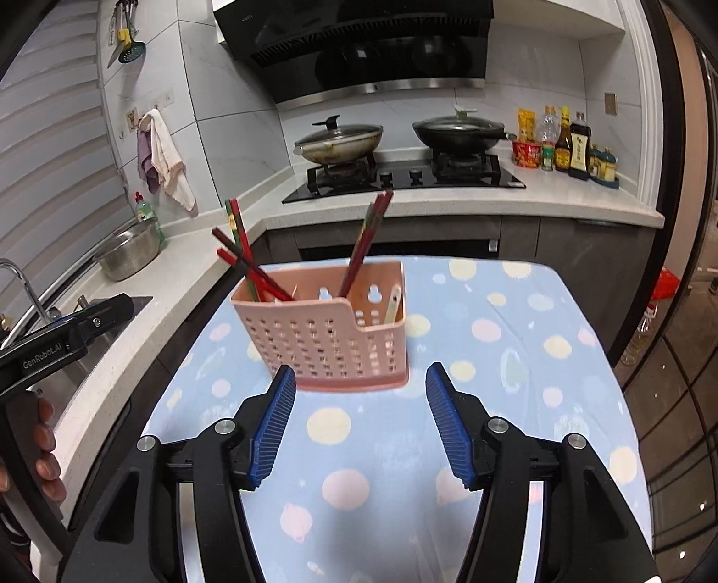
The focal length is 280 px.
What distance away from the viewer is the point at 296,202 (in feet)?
2.777

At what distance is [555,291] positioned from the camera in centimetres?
42.2

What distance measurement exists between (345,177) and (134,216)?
862 millimetres

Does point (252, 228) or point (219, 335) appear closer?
point (219, 335)

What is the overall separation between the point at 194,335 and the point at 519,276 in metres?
0.654

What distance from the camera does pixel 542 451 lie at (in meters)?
0.061

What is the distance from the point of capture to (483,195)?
0.674 meters

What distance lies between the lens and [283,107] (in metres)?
1.042

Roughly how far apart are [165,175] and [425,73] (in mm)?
1000

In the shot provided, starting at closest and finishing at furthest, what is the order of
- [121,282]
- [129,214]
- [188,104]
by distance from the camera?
[188,104]
[121,282]
[129,214]

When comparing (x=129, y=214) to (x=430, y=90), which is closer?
(x=129, y=214)

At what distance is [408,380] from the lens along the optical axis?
341mm

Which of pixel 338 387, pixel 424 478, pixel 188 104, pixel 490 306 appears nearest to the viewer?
pixel 424 478

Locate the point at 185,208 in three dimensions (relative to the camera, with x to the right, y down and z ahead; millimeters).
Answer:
(-597, -288, 818)

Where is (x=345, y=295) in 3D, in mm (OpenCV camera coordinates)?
(-15, 4, 304)

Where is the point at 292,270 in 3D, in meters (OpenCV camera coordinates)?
(-0.076, -0.024, 0.321)

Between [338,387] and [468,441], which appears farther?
[338,387]

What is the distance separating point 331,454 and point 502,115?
1319mm

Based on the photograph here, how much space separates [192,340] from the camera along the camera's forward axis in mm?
521

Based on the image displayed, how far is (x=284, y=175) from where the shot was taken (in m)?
1.168

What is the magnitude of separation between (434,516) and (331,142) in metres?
0.927

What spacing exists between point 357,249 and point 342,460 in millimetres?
224

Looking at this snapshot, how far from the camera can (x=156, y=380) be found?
41.6cm
